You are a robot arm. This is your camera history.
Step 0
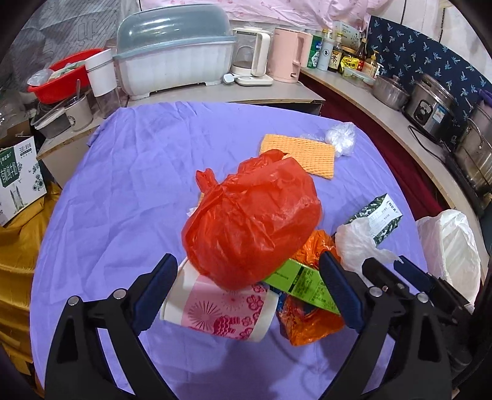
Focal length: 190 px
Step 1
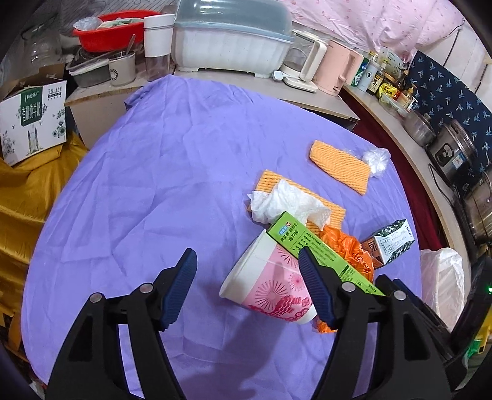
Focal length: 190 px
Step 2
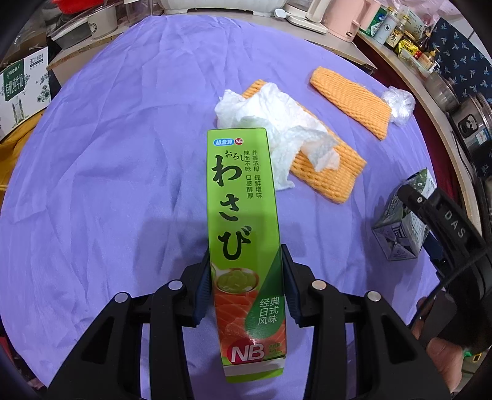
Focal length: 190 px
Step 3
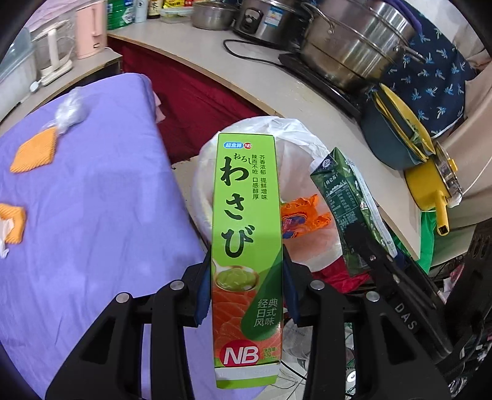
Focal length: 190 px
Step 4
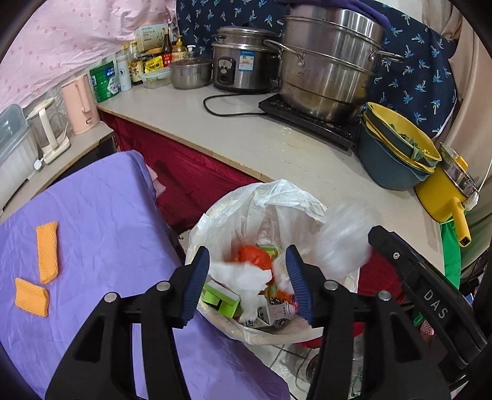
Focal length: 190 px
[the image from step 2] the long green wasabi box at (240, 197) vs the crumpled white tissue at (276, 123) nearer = long green wasabi box
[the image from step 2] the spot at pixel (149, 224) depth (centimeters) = 11.9
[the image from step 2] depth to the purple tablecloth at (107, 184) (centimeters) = 11.9
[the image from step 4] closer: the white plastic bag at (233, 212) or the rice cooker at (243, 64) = white plastic bag
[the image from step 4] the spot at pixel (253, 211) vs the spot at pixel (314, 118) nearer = spot at pixel (253, 211)
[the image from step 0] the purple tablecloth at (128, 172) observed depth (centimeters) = 25.6
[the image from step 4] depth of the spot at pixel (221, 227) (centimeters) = 31.0
